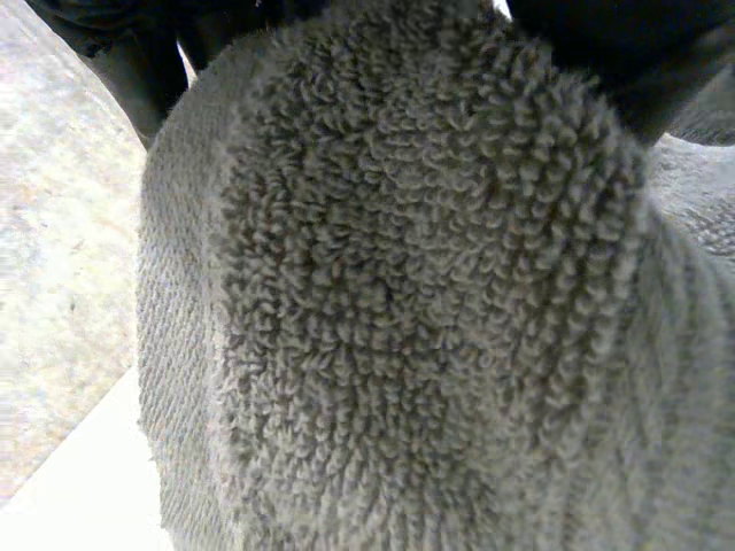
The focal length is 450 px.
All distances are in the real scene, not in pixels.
The distance of the spot at pixel <122, 303> from the spot at pixel <9, 256> is about 12.3 cm.
distance from the spot at pixel <36, 241> to the spot at pixel <85, 74> is roughly 19.6 cm
Looking through the camera, the spot at pixel <36, 241> is about 49.6 cm away.
From the look of it, the spot at pixel <85, 74> is 50.1 cm from the camera.
The range from the camera to the spot at pixel <9, 256> is 48.3 cm.
